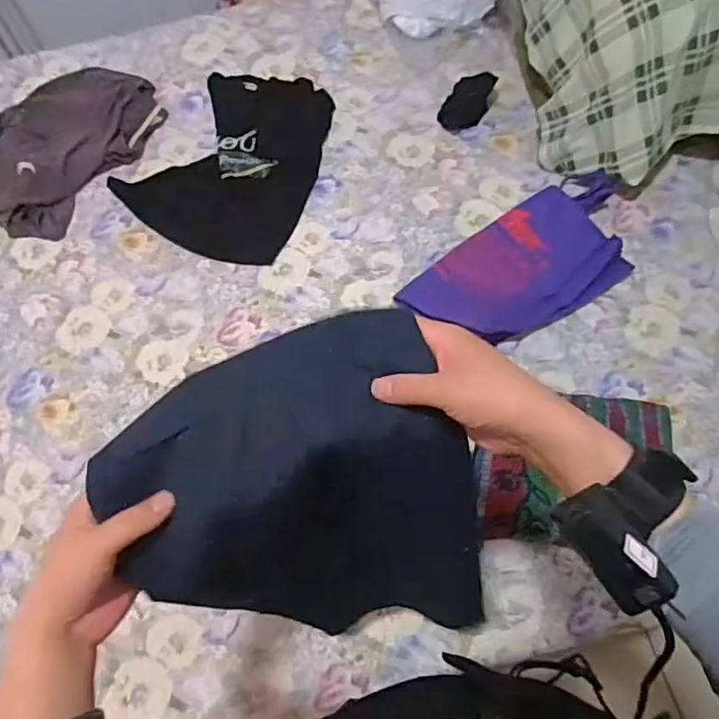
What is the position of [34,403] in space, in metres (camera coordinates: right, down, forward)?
(-0.573, 0.077, 1.000)

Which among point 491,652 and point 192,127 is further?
point 192,127

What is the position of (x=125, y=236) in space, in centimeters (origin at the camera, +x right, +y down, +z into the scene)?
(-47.2, -24.9, 116.1)

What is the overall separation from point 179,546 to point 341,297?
0.74 metres

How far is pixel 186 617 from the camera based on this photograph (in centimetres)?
86.9

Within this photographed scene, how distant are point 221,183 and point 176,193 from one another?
9.7 centimetres

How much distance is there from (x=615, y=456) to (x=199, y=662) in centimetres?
74.4

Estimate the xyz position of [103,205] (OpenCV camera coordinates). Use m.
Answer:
(-0.529, -0.318, 1.188)

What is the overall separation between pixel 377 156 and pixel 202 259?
16.75 inches

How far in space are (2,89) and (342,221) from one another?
0.86 m

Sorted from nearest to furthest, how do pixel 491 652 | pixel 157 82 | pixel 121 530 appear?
pixel 121 530
pixel 491 652
pixel 157 82

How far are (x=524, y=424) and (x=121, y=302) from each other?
931 mm

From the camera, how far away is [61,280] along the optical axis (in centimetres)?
111.3

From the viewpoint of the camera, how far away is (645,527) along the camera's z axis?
1.118 ft

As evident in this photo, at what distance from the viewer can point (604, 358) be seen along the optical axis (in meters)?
1.06

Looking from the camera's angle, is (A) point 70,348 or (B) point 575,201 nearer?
(A) point 70,348

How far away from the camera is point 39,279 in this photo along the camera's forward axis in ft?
3.65

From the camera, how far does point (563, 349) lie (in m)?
1.05

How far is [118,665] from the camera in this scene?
2.755 feet

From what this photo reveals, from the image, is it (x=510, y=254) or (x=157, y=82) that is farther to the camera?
(x=157, y=82)

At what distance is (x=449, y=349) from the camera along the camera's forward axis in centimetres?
38.3

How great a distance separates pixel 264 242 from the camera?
1141 mm

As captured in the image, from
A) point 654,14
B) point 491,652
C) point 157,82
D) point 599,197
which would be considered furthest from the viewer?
point 157,82
